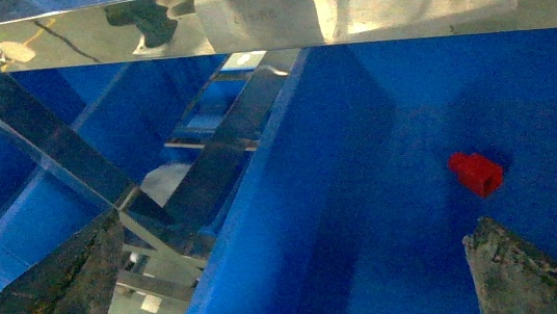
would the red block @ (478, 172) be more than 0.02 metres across Yes.
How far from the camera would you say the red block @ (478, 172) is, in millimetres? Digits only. 489
